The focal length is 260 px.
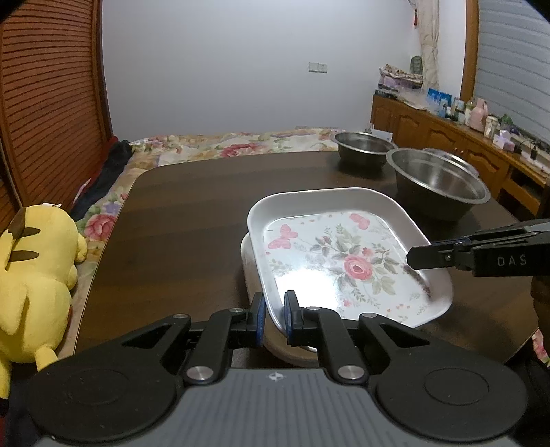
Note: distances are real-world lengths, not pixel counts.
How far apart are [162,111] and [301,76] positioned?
118.7 centimetres

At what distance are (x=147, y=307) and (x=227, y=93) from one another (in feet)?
6.692

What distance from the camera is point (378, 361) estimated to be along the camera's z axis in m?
0.069

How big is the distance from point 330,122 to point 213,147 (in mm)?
1343

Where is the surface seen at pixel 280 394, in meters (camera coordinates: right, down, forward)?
(0.001, 0.036, 0.051)

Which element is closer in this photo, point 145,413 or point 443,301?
point 145,413

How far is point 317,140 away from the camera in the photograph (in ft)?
4.380

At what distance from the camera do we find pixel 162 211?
31.1 cm

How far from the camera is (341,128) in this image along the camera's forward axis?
217.8cm

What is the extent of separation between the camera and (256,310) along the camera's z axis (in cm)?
11.5

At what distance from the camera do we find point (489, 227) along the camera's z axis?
0.308m

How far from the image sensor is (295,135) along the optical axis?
1399 millimetres

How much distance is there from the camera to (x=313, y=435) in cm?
3.9

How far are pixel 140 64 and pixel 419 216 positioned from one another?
7.129 feet

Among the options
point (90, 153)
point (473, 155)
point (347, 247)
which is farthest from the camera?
point (473, 155)

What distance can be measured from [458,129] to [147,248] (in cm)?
171.6

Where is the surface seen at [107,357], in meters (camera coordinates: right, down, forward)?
(-0.049, 0.034, 0.056)

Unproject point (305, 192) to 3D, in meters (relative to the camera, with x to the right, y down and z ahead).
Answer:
(0.024, -0.041, 0.225)

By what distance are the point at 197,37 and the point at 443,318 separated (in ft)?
7.167

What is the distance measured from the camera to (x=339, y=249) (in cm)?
21.5

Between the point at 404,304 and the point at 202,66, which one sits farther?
the point at 202,66

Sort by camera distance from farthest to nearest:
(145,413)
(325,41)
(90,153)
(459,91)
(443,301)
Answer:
(325,41) → (459,91) → (90,153) → (443,301) → (145,413)

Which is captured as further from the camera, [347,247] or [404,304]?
[347,247]
